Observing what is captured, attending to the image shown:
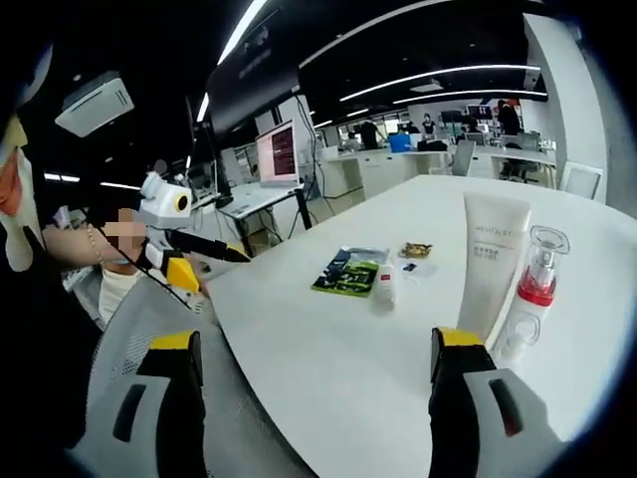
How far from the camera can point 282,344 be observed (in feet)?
0.938

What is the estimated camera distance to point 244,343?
0.300 meters

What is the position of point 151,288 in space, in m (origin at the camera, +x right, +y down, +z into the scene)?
(-0.255, 0.076, 0.248)

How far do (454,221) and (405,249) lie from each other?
0.201 m

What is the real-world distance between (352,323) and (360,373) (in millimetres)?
90

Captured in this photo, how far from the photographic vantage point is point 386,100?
4.582m

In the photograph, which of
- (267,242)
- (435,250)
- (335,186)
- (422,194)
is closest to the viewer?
(435,250)

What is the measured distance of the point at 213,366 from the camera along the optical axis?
0.238m

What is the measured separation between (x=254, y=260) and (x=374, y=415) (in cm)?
50.4

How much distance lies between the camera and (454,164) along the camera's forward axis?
173.9 centimetres

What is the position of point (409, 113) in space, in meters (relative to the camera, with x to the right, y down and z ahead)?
(2.649, -3.577, 4.726)

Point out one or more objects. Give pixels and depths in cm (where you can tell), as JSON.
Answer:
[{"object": "grey mesh chair", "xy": [149, 319]}, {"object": "tube", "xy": [492, 256], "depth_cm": 12.6}]

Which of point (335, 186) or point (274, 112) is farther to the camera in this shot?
point (335, 186)

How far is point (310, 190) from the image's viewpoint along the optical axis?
4.143 m

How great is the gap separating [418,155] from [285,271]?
2.750 meters

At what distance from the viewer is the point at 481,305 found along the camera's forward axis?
0.469 feet

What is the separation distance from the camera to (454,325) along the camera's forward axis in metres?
0.223

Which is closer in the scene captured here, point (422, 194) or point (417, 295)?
point (417, 295)
